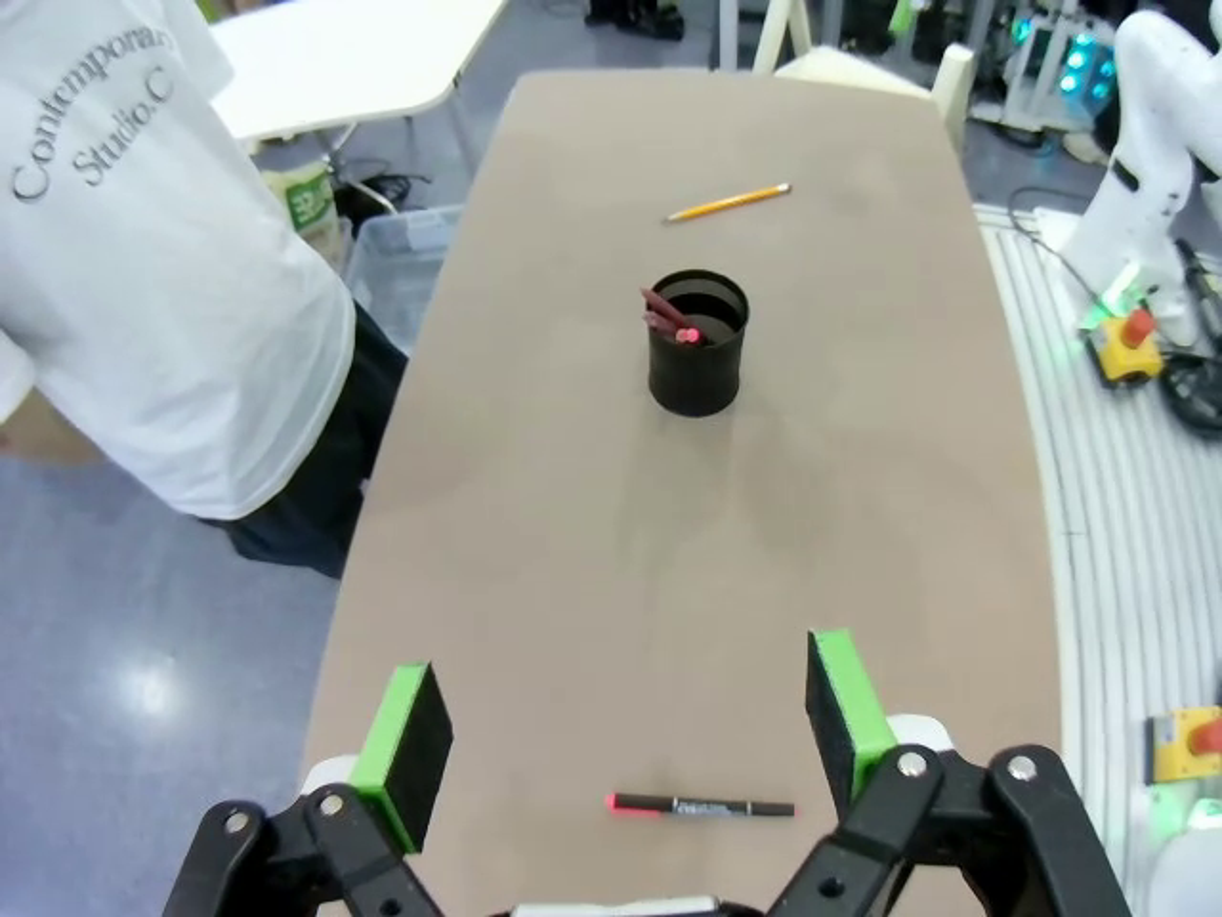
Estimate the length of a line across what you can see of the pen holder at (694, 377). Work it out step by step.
True span: about 12.3 cm
Edge pixels: (686, 415), (705, 271)
Span in pixels = sqrt((705 - 686)^2 + (415 - 271)^2) = 145 px
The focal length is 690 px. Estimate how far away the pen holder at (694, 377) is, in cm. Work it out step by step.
Distance = focal length * true span / span in pixels = 690 * 12.3 / 145 = 58.5 cm
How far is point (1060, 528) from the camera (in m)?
0.661
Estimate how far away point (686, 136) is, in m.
0.783
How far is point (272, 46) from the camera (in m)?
1.067
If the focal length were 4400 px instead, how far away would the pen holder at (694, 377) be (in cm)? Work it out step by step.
Distance = focal length * true span / span in pixels = 4400 * 12.3 / 145 = 373.2 cm
